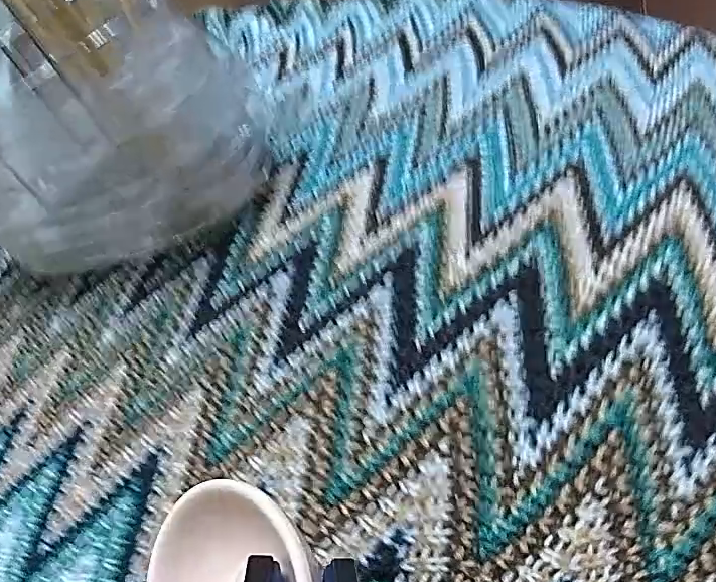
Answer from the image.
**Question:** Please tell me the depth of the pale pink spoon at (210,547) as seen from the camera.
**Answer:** 12.5cm.

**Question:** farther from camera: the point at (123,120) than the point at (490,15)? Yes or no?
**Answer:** No.

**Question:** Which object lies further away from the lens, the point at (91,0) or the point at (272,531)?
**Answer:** The point at (91,0).

